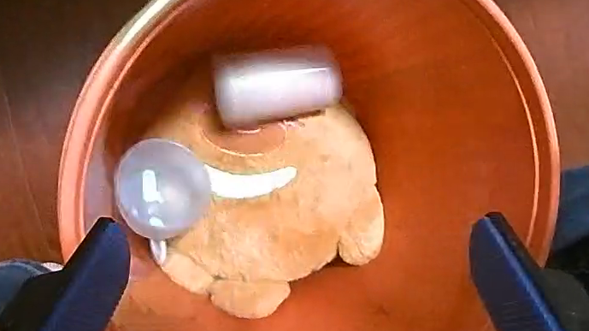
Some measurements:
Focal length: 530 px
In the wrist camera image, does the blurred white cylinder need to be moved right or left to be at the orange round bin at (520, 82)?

right

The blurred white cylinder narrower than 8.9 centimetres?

Yes

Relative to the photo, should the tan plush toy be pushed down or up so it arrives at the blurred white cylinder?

up

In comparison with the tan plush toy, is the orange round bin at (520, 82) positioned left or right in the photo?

right

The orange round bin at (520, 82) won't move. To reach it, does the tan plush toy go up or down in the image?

up

